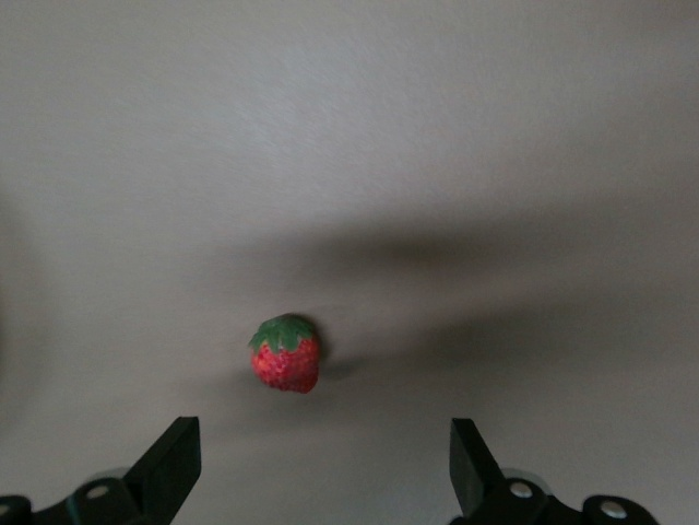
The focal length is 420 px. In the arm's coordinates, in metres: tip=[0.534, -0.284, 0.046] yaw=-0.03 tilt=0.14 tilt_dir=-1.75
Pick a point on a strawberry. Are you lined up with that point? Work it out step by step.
Strawberry: at (285, 345)
Where the gripper would land: (334, 367)
Offset right in the image ≈ -0.021 m
Offset up in the image ≈ 0.020 m
Image right, in the arm's axes = (cos(yaw), sin(yaw)) = (cos(-0.03), sin(-0.03)) = (1.000, -0.030)
Image up, in the arm's axes = (-sin(yaw), cos(yaw)) = (0.030, 1.000)
Move = offset right * image right + offset up * image up = -0.021 * (1.000, -0.030) + 0.020 * (0.030, 1.000) = (-0.020, 0.021) m
Target = tip + move = (0.534, -0.284) + (-0.020, 0.021) = (0.514, -0.263) m
Length of the move = sqrt((-0.020)^2 + 0.021^2) = 0.029 m
Lined up (within 0.02 m)? 0.029 >= 0.02, so no
